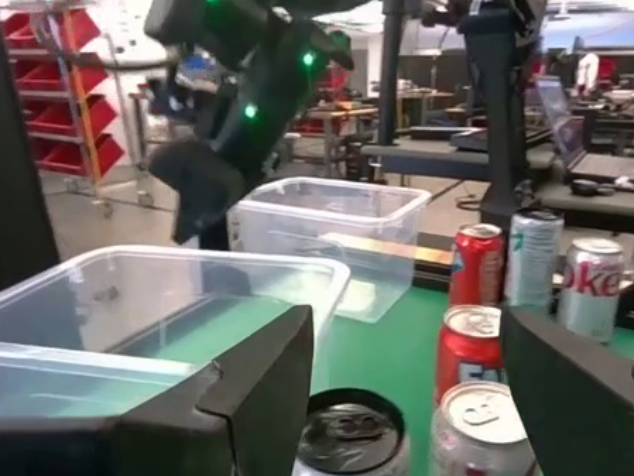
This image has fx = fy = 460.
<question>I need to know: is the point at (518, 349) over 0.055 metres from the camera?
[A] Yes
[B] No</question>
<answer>[A]</answer>
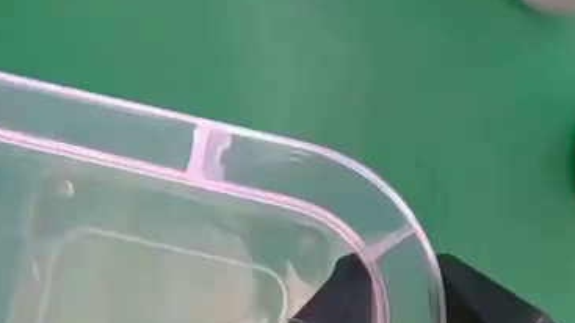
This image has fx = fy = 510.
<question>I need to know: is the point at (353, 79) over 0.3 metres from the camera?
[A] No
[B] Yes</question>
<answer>[A]</answer>
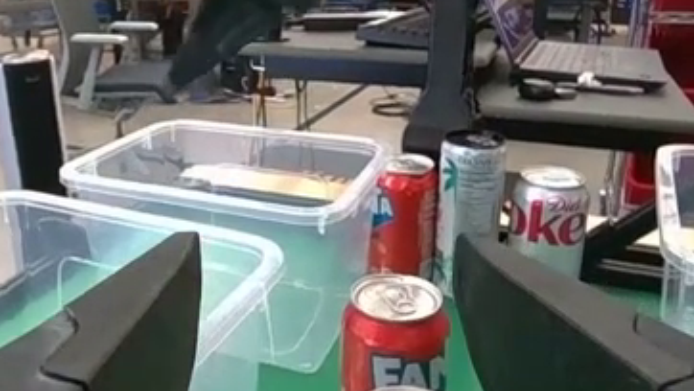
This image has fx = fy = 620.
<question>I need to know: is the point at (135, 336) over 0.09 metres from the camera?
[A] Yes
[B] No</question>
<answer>[B]</answer>
